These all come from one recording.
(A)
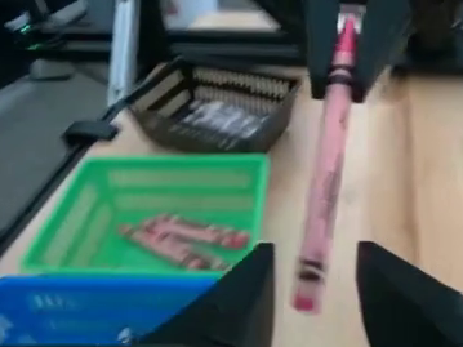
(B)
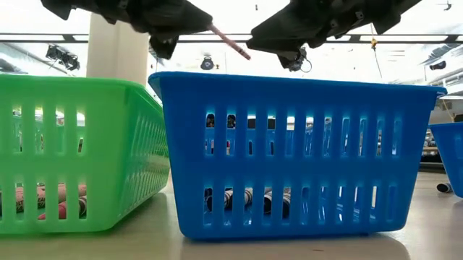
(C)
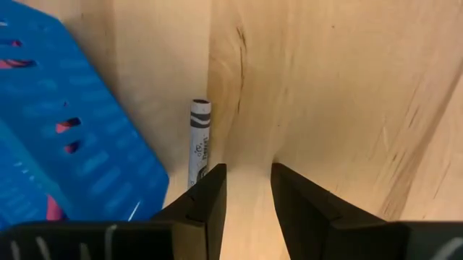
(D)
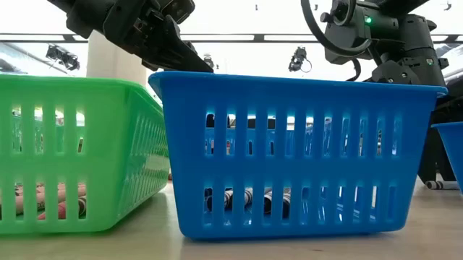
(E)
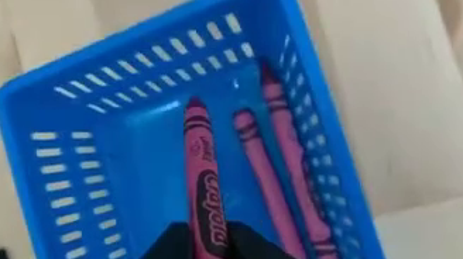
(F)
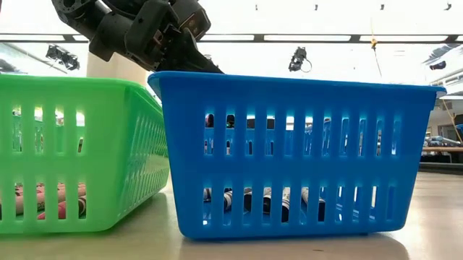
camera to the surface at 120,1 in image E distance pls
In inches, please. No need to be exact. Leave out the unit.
8
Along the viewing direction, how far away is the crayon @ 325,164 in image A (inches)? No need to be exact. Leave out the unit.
4
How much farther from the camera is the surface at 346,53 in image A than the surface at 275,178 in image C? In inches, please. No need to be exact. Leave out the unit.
1
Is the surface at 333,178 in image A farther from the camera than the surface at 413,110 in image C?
Yes
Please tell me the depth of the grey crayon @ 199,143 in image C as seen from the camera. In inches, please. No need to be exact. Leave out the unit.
4
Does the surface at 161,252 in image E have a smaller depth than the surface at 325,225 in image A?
Yes
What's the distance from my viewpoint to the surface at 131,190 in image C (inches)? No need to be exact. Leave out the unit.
3
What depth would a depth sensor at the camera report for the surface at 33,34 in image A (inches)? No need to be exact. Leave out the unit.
26
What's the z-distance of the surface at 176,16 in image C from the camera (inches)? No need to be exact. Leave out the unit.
4
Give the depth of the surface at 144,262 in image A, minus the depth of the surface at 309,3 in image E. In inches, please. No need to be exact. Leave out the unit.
5
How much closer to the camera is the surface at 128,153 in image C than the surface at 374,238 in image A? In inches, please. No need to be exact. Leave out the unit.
9
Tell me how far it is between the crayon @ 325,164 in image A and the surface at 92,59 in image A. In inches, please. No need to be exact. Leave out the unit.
23
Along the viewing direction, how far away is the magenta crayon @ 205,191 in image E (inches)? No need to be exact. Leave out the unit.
4
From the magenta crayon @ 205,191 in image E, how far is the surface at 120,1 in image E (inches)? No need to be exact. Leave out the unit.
6
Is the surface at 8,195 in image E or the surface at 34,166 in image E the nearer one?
surface at 34,166 in image E
